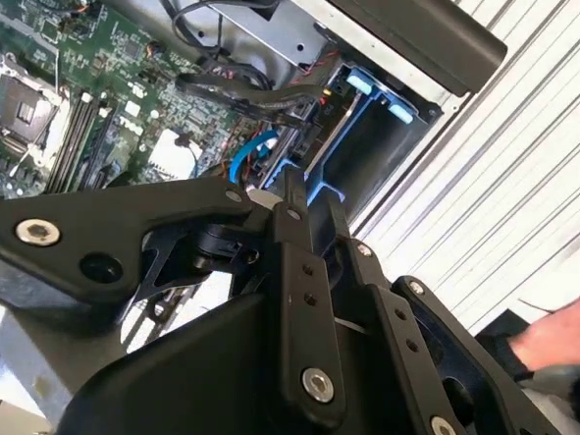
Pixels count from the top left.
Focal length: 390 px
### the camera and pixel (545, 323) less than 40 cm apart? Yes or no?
no

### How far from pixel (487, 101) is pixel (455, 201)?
11.0 cm

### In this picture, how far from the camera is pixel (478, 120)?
38.5 cm

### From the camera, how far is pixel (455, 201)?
42.7 cm

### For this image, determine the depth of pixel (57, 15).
36.4 cm

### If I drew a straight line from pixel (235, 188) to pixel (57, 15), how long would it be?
36.9 cm

